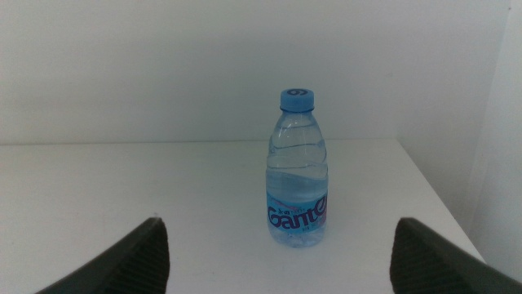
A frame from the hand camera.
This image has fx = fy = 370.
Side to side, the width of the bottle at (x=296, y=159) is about 6.1 centimetres.
